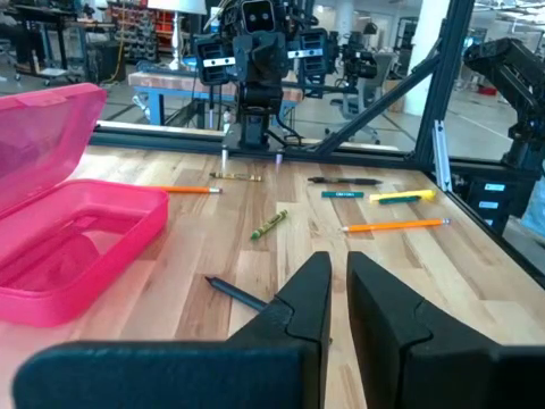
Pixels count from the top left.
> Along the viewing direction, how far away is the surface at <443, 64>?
66.7 centimeters
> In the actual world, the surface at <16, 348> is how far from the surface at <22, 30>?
552.0 centimeters
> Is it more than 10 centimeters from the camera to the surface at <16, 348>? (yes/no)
yes
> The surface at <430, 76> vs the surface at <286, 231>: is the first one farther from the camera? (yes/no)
yes
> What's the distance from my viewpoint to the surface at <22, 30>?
459.8 centimeters
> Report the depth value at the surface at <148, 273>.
39.5 centimeters
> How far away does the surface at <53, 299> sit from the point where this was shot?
29.7 centimeters
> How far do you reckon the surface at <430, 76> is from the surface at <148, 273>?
69.1 centimeters
